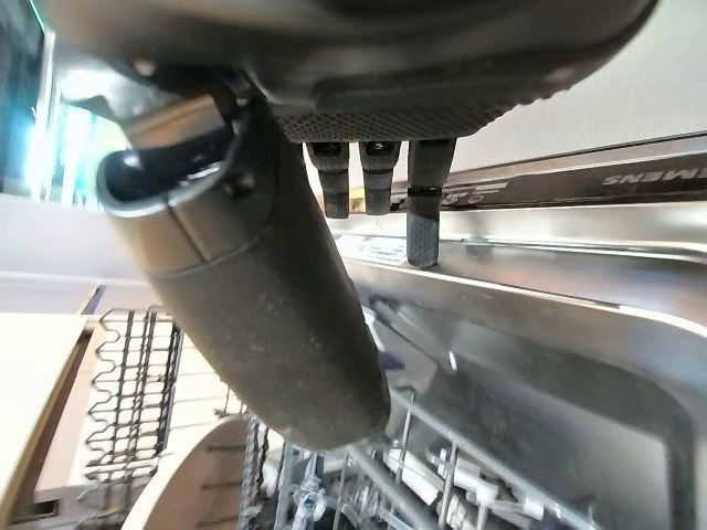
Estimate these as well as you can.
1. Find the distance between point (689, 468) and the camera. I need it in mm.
around 113 mm
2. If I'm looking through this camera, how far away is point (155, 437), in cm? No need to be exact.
around 44 cm
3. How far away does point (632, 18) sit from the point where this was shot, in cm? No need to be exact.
around 4 cm
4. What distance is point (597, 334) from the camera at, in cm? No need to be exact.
around 9 cm
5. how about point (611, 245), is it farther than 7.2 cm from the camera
yes
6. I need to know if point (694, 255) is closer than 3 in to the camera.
no
